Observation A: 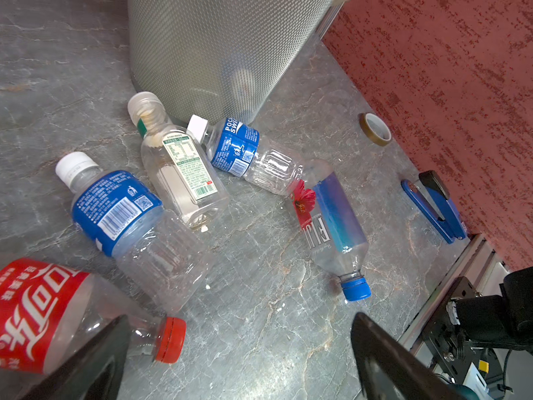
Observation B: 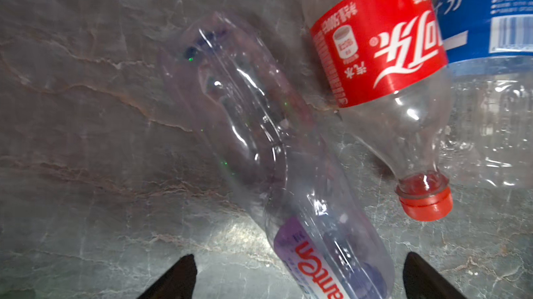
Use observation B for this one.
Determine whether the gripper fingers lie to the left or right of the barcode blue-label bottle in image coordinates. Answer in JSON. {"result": "left"}
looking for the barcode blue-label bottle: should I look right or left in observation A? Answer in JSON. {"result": "left"}
